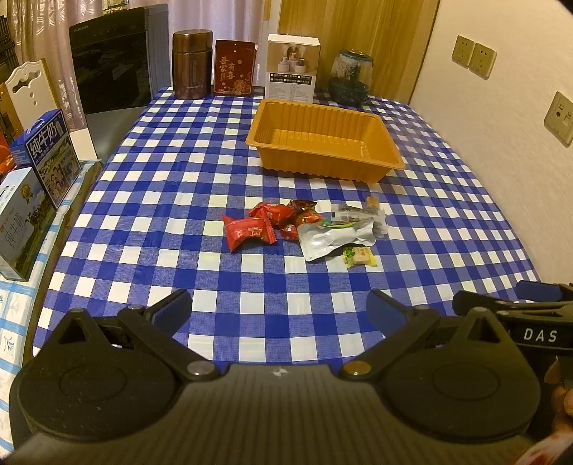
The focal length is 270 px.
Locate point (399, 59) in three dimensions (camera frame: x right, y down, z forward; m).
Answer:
(0.405, -0.565, 0.704)

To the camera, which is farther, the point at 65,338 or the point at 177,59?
the point at 177,59

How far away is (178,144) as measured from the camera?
19.56 inches

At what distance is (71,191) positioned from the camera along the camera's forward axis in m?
0.748

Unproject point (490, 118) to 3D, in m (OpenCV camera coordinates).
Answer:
(0.540, -0.278, 0.481)

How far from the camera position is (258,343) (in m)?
0.267

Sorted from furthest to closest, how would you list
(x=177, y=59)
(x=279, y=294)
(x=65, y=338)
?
(x=177, y=59), (x=279, y=294), (x=65, y=338)

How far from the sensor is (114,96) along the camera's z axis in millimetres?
760

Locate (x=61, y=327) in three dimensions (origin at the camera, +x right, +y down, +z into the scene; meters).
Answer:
(-0.073, 0.034, 0.063)

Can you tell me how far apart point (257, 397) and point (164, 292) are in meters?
0.276

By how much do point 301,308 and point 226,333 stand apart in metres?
0.091

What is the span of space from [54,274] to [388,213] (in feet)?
1.740

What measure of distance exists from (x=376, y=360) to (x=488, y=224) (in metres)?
0.570

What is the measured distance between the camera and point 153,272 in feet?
1.001

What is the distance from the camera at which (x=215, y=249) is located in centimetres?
34.4

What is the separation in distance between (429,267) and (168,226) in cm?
39.2

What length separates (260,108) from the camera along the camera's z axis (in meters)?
0.515

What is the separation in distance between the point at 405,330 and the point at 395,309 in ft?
0.088

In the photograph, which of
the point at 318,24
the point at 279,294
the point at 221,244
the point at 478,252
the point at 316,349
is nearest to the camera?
the point at 316,349

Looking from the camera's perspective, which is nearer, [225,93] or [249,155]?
[249,155]

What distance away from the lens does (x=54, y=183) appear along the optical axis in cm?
65.6

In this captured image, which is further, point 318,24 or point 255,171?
point 318,24

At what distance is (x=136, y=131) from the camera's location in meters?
0.518
